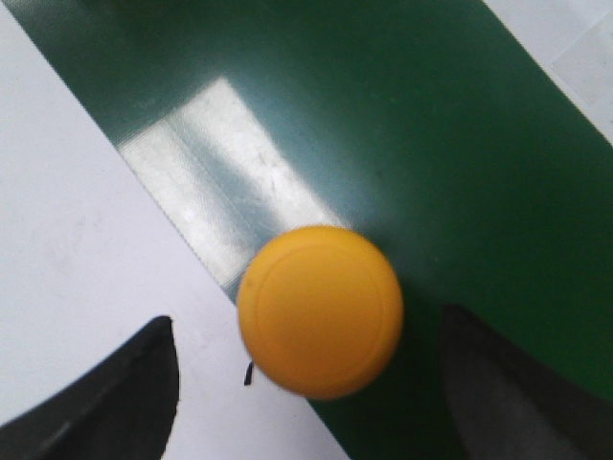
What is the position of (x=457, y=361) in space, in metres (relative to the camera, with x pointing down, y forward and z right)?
(0.031, 0.103, 0.033)

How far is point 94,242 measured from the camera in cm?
25.9

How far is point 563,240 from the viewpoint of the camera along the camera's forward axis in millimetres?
177

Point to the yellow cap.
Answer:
(321, 310)

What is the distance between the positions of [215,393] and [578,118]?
210mm

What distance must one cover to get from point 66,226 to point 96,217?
0.017 meters

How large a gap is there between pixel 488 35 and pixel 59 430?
0.187 metres

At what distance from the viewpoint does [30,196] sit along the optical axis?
0.862 ft

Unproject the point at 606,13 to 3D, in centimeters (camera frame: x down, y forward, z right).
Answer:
(-10.8, 25.0, 16.0)

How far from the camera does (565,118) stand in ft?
0.589

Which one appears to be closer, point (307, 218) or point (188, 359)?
point (307, 218)

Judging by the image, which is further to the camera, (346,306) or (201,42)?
(201,42)

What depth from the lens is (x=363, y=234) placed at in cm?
18.1

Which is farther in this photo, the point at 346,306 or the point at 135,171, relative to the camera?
the point at 135,171

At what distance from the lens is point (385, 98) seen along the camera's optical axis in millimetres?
185

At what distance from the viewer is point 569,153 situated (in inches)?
7.04

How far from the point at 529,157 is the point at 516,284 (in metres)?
0.048

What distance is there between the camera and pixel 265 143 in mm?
186
